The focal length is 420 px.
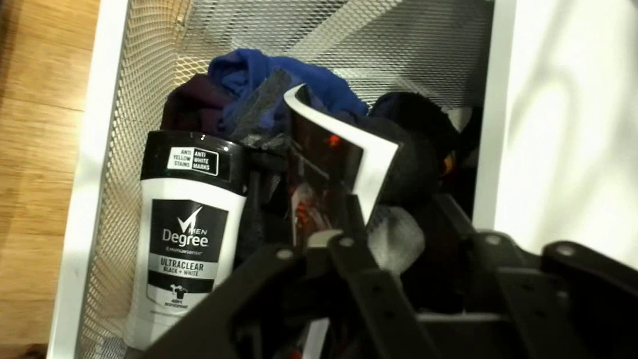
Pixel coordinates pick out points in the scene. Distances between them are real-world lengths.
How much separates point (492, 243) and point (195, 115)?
250mm

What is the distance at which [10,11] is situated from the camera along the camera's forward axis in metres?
0.895

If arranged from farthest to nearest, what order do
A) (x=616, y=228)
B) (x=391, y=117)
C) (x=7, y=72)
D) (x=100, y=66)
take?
1. (x=7, y=72)
2. (x=391, y=117)
3. (x=616, y=228)
4. (x=100, y=66)

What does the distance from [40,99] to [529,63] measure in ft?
3.308

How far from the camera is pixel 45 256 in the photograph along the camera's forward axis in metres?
0.930

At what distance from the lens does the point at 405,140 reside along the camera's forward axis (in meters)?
0.311

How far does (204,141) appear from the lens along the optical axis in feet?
0.857

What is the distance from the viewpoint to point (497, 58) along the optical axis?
0.225 m

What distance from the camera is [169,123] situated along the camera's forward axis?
0.301 metres

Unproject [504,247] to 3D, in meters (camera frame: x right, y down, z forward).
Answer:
(0.054, 0.020, 0.123)

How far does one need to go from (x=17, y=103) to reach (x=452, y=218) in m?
1.038

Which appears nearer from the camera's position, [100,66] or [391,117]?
[100,66]

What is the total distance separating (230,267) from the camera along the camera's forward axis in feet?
0.923

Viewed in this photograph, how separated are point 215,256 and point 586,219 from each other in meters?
0.220

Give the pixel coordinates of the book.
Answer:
[322, 162]

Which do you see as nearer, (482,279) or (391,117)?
(482,279)

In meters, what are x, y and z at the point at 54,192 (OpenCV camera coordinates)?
(-0.583, 0.029, 0.935)

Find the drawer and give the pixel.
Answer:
(91, 155)

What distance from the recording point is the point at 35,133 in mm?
918
